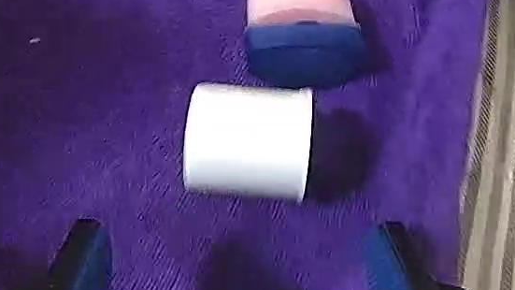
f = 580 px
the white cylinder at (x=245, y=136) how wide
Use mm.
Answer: 32 mm.
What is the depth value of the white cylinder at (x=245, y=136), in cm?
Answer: 14.4 cm.
